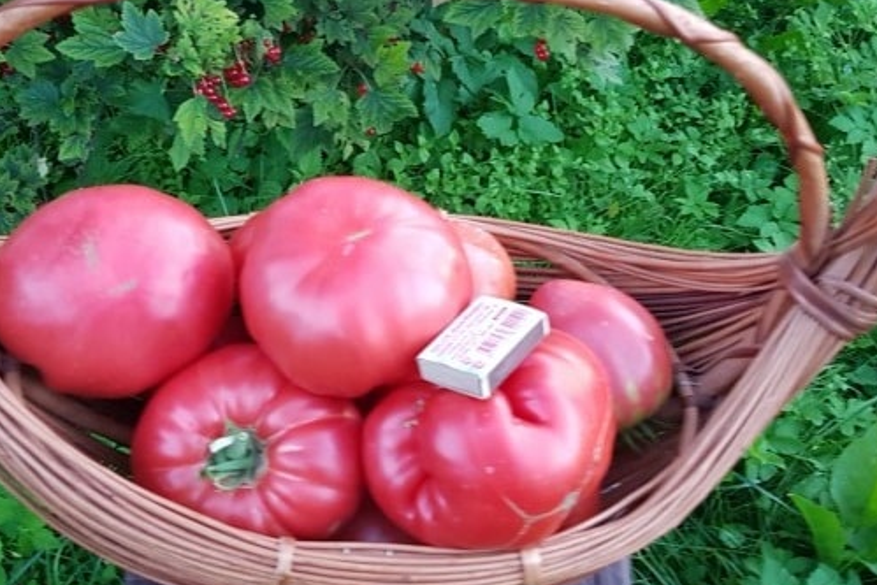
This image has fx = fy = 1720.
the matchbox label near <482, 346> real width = 1.3 in
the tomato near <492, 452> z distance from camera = 26.5 in
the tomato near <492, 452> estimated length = 4.0 in
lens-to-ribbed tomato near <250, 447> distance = 28.3 in
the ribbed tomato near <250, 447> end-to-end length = 3.8 in
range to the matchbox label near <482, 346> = 26.8 in
